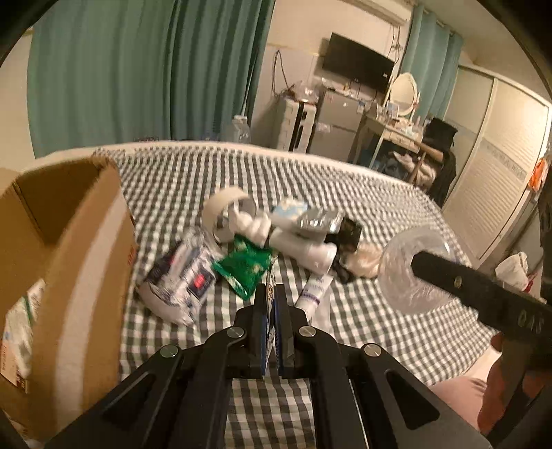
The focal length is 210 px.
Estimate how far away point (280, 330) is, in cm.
7.8
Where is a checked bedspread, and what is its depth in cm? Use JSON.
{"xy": [362, 193], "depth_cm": 49.3}
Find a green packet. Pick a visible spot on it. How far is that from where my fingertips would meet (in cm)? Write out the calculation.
Where the fingertips would meet: at (267, 291), depth: about 13.1 cm
Green packet: at (245, 266), depth: about 27.2 cm
Forward = object depth - fingertip depth = 27.2 - 13.1 = 14.1 cm
Right of the fingertips: about -2.9 cm
Down from the fingertips: about 0.4 cm
Total distance = sqrt(forward^2 + right^2 + down^2) = sqrt(14.1^2 + (-2.9)^2 + 0.4^2) = 14.4 cm
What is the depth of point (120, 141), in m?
1.05
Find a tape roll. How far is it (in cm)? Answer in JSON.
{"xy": [224, 207], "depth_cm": 26.7}
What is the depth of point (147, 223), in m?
0.31
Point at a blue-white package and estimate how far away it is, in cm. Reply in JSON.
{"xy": [179, 280], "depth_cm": 22.4}
